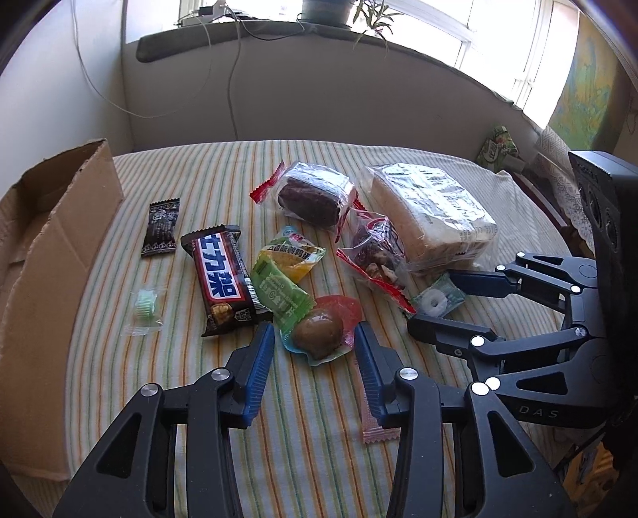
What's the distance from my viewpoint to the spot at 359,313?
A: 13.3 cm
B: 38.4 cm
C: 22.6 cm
A: 13.3 cm
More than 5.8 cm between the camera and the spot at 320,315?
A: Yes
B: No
A: Yes
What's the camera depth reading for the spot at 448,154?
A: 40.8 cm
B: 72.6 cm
B: 72.6 cm
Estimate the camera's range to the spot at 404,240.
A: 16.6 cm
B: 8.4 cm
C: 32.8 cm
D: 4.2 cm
A: 16.6 cm
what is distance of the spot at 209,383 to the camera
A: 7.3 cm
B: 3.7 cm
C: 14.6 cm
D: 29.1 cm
A: 7.3 cm
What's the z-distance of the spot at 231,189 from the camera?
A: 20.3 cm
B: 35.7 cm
A: 20.3 cm
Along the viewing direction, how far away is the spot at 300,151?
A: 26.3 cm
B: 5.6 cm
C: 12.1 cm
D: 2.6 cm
A: 26.3 cm
